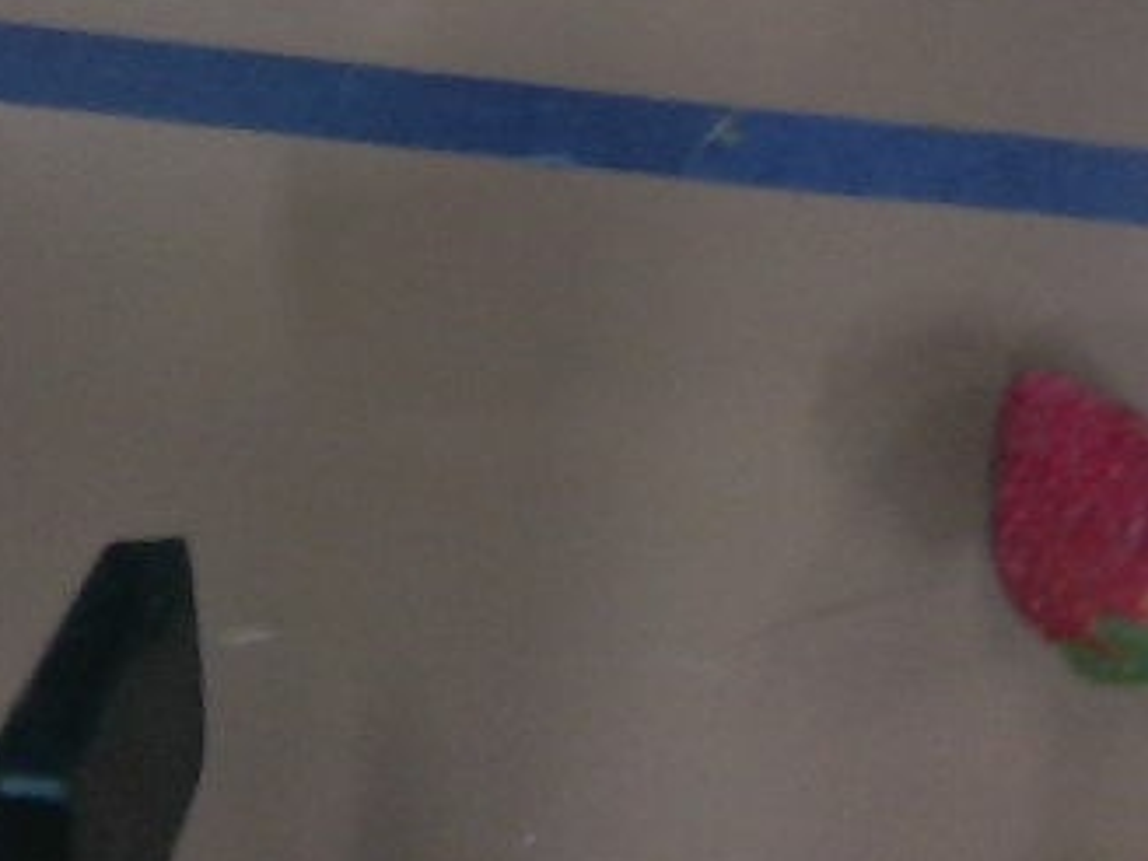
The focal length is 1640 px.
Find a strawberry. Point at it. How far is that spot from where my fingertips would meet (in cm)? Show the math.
Where the fingertips would meet: at (681, 593), depth: about 15.9 cm
Strawberry: at (1107, 498), depth: about 19.4 cm
Ahead = object depth - fingertip depth = 19.4 - 15.9 = 3.5 cm
Right of the fingertips: about 5.3 cm
Down from the fingertips: about -0.3 cm
Total distance = sqrt(ahead^2 + right^2 + down^2) = sqrt(3.5^2 + 5.3^2 + (-0.3)^2) = 6.4 cm
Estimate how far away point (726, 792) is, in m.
0.23
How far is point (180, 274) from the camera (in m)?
0.20
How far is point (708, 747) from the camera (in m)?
0.23
